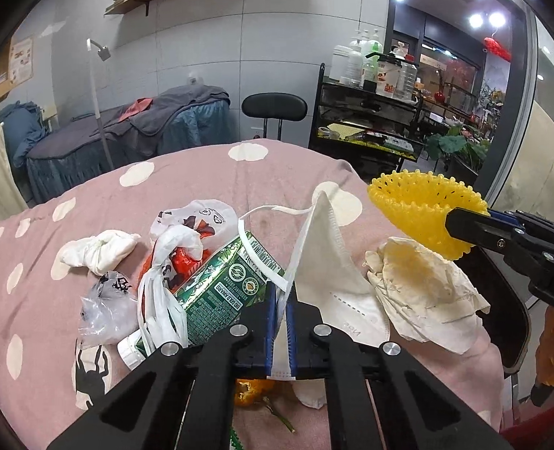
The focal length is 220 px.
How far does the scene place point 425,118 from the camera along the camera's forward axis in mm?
2921

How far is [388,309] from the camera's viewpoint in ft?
0.50

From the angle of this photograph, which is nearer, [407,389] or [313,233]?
[407,389]

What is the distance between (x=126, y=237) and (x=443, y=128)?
389.3 cm

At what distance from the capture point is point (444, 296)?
14.4cm

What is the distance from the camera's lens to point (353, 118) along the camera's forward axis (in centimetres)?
66.9

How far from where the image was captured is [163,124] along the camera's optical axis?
2.052 ft

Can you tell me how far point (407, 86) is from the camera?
0.54m

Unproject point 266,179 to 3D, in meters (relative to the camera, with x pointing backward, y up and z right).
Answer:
(-0.297, 0.061, -0.014)

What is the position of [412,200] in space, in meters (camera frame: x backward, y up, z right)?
(-0.131, 0.018, 0.092)

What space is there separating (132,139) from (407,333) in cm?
82.0

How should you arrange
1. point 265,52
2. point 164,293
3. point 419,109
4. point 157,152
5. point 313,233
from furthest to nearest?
1. point 265,52
2. point 157,152
3. point 419,109
4. point 313,233
5. point 164,293

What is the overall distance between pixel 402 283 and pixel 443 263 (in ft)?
0.14

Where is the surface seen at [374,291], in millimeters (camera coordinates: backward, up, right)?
(-168, -56, 81)

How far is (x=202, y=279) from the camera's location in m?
0.14

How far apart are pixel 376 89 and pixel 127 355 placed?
817mm

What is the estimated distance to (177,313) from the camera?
11.0cm

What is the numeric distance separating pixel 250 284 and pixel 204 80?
1.34 metres

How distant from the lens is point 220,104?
0.89 meters

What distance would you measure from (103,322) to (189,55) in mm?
1425

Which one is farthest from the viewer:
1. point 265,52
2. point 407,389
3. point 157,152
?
point 265,52

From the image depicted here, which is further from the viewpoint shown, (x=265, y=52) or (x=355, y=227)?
(x=265, y=52)

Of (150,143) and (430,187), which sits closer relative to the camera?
(430,187)
